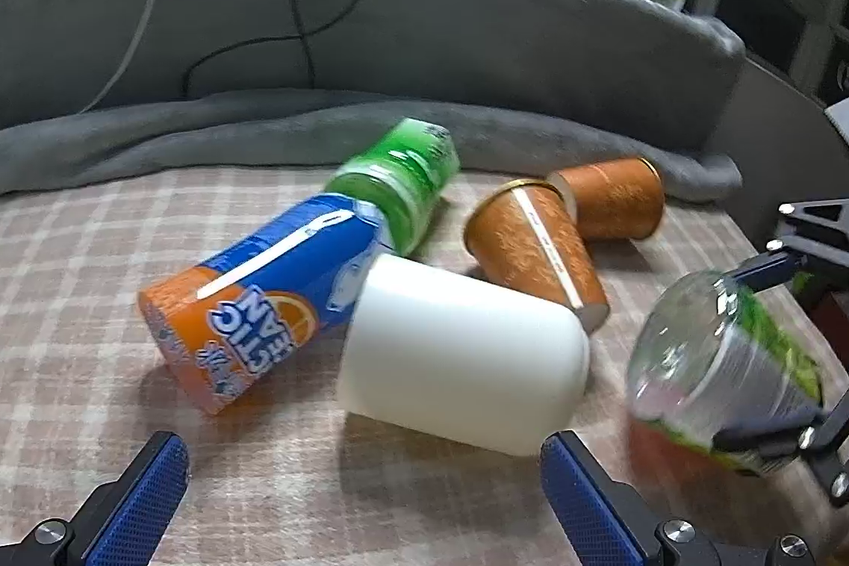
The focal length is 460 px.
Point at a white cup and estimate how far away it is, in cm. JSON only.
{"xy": [446, 354], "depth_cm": 16.9}
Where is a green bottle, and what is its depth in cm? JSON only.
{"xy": [404, 172], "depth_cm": 25.6}
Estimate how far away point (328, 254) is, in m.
0.208
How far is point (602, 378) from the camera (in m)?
0.244
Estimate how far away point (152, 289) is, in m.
0.180
